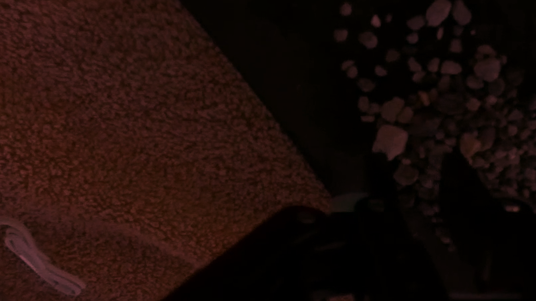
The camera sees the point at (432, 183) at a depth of 18 centimeters.
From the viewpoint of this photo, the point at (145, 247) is 23 centimeters away.
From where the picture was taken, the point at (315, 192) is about 20 centimeters away.
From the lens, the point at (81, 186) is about 22 centimeters away.
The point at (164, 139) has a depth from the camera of 20 centimeters.
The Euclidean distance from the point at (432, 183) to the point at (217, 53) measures 9 centimeters.
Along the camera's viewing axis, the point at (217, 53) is 18 centimeters out.
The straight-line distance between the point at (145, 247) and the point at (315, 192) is 8 centimeters.
